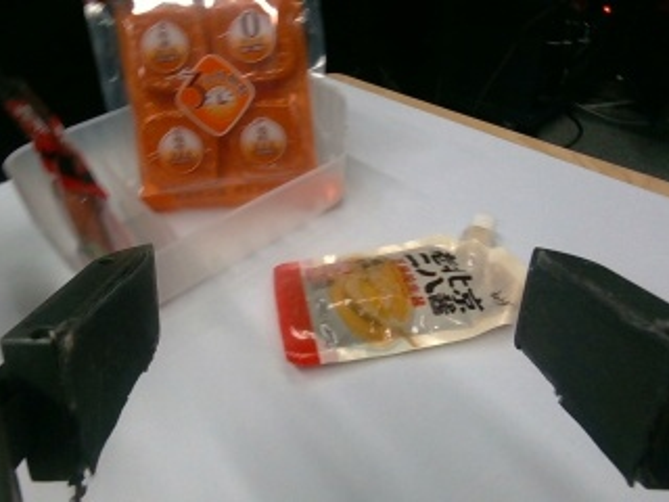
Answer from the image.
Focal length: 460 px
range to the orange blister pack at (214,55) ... 35 cm
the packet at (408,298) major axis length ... 16 cm
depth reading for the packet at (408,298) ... 28 cm
